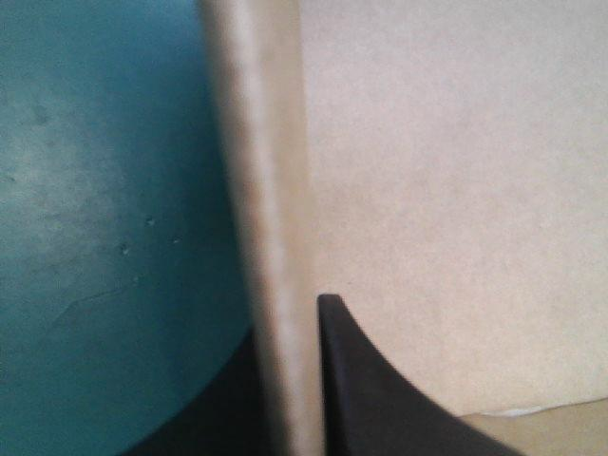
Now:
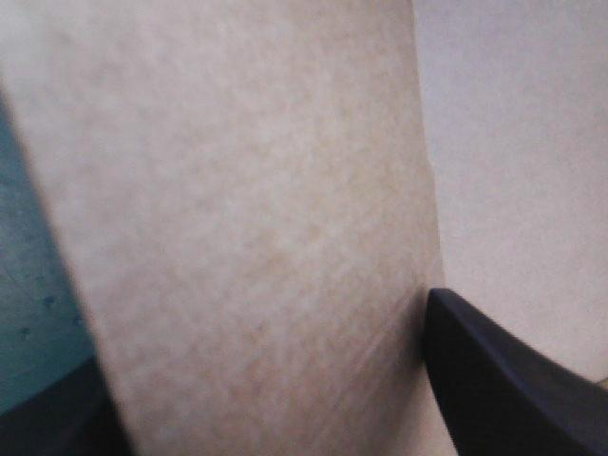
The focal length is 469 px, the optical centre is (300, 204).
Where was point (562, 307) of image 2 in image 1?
out of view
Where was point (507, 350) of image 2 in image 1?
on the gripper
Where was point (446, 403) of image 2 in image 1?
on the gripper
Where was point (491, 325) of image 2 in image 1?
on the gripper
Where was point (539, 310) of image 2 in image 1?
out of view
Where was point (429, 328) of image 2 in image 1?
on the gripper
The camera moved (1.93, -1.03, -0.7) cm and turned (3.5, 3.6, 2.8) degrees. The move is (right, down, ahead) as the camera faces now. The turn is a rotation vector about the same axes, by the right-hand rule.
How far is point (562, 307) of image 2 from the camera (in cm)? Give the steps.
Same point in image 1: out of view, so can't triangulate
Depth by eye ≈ 20.4 cm
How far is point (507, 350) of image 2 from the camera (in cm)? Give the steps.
Same point in image 1: it moves with the camera, so can't triangulate
Depth by eye ≈ 8.7 cm
